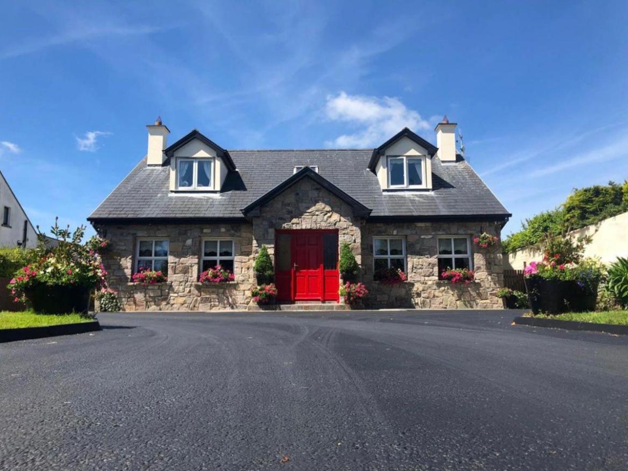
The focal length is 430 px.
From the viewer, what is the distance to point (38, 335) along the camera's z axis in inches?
273

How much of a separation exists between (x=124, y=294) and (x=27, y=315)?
684cm

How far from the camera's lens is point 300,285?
1494 centimetres

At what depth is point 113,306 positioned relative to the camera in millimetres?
14996

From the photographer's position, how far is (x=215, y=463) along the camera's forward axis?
2082mm

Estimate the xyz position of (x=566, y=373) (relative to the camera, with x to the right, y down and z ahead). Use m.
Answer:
(2.42, 1.32, 4.08)

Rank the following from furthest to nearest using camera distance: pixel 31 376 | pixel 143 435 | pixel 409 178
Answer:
1. pixel 409 178
2. pixel 31 376
3. pixel 143 435

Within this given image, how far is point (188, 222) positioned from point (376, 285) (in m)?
7.10

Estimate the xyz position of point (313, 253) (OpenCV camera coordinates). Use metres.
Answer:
(-0.01, 0.65, 15.07)

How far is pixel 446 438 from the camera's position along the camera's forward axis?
241cm

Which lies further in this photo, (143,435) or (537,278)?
(537,278)

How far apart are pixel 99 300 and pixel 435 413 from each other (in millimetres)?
14786

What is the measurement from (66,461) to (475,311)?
13080 mm

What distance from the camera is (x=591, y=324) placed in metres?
7.28

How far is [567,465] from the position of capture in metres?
2.07

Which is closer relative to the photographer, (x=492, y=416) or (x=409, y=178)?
(x=492, y=416)

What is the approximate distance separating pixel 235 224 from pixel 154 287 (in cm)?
363

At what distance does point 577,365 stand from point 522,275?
468 inches

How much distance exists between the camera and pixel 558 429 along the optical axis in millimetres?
2568

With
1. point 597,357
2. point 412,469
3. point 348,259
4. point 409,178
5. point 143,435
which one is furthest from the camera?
point 409,178

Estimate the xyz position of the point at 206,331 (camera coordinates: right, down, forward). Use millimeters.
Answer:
(-1970, 1757, 7817)

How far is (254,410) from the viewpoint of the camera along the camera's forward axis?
2928mm

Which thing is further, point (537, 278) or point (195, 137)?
point (195, 137)
